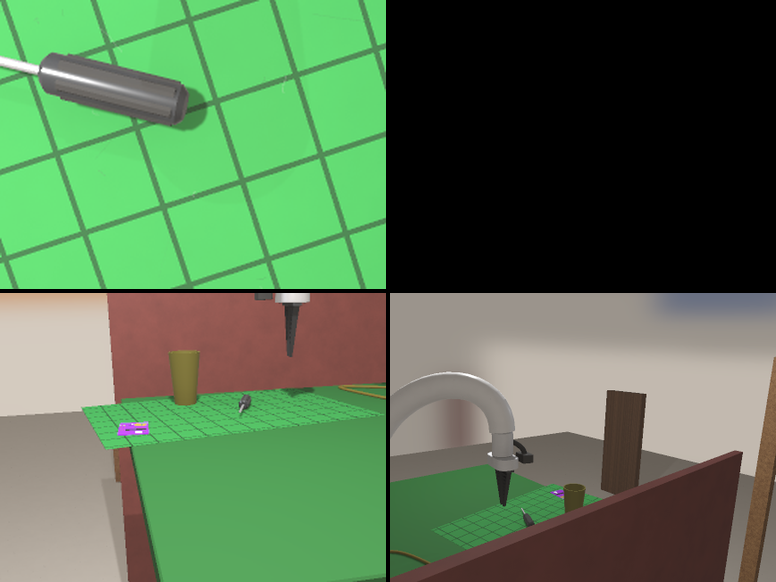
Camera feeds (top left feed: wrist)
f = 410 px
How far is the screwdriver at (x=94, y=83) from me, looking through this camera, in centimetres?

That's 20.3 centimetres.

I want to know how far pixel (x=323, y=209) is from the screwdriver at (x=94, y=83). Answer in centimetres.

Roughly 12.9 centimetres in a straight line.

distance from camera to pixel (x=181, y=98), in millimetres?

201 millimetres or so.

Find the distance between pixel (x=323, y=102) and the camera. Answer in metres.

I'd say 0.214 metres.

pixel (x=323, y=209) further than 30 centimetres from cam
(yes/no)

No.

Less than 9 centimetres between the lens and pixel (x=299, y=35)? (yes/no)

No.

